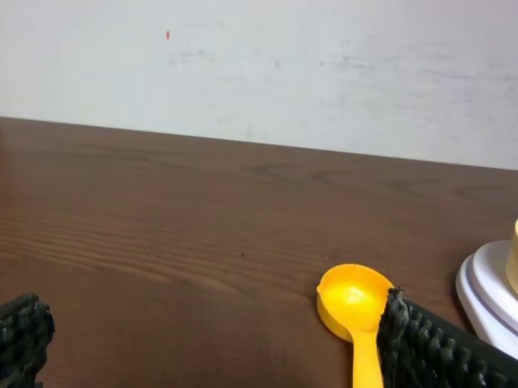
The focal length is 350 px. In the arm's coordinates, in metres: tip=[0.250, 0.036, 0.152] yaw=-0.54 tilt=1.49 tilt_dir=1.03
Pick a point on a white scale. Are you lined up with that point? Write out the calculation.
White scale: at (509, 324)
Spot straight below the gripper: below the image
Offset right in the image ≈ 0.231 m
Offset up in the image ≈ 0.113 m
Image right, in the arm's axes = (cos(yaw), sin(yaw)) = (cos(-0.54), sin(-0.54)) = (0.858, -0.514)
Image up, in the arm's axes = (-sin(yaw), cos(yaw)) = (0.514, 0.858)
Move = offset right · image right + offset up · image up = 0.231 · (0.858, -0.514) + 0.113 · (0.514, 0.858) = (0.256, -0.022) m
Goal = tip + move = (0.250, 0.036) + (0.256, -0.022) = (0.506, 0.014) m
Length of the move = √(0.256² + (-0.022)²) = 0.257 m
Lined up (within 0.02 m)? 0.257 ≥ 0.02, so no
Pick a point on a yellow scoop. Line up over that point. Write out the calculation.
Yellow scoop: at (353, 287)
Spot straight below the gripper: below the image
Offset right in the image ≈ 0.135 m
Offset up in the image ≈ 0.170 m
Image right, in the arm's axes = (cos(yaw), sin(yaw)) = (cos(-0.54), sin(-0.54)) = (0.858, -0.514)
Image up, in the arm's axes = (-sin(yaw), cos(yaw)) = (0.514, 0.858)
Move = offset right · image right + offset up · image up = 0.135 · (0.858, -0.514) + 0.170 · (0.514, 0.858) = (0.203, 0.076) m
Goal = tip + move = (0.250, 0.036) + (0.203, 0.076) = (0.453, 0.112) m
Length of the move = √(0.203² + 0.076²) = 0.217 m
Lined up already (within 0.02 m)? 0.217 ≥ 0.02, so no
